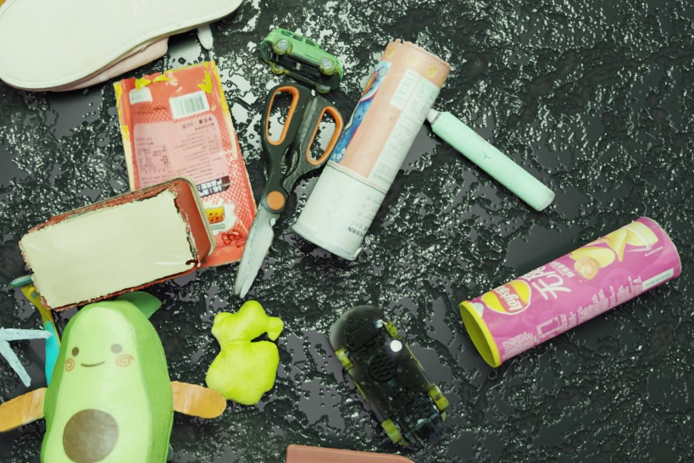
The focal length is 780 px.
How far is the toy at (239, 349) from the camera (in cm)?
79.3
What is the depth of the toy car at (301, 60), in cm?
80.4
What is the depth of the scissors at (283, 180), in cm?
78.2
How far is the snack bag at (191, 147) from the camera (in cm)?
78.8
